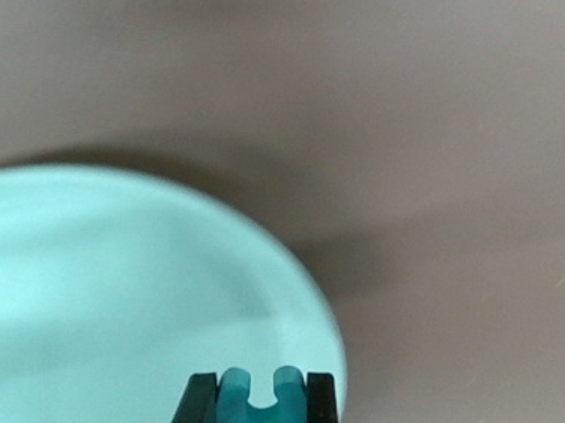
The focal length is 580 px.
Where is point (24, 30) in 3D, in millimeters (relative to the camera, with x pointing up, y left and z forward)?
(58, 83, 186)

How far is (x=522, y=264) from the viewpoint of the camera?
0.250 m

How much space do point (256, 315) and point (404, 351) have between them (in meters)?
0.074

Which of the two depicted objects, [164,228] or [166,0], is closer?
[166,0]

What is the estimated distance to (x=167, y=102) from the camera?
0.201 meters

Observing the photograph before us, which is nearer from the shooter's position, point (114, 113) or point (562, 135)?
point (114, 113)

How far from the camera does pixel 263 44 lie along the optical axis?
197mm

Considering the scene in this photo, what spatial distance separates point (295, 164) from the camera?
0.217 meters

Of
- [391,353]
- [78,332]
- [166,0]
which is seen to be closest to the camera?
[166,0]

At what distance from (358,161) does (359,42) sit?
0.044 m

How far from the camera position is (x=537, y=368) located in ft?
0.911

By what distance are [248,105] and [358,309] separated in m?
0.101

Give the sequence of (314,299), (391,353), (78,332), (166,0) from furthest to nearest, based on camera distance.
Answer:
(391,353), (78,332), (314,299), (166,0)

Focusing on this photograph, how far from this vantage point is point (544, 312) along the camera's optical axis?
0.263 meters

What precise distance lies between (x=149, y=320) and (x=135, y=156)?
6.8cm

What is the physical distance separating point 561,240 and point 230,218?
14.7 centimetres

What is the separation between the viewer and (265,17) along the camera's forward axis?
0.193 meters

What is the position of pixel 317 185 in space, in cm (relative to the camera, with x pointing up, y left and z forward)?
(1.0, -1.4, 22.2)

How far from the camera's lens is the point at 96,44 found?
191 millimetres

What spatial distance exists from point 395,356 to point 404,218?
70 millimetres

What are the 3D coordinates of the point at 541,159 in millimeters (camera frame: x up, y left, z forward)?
(21, -104, 229)

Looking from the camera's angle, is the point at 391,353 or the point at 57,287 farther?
the point at 391,353

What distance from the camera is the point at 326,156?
0.217 m
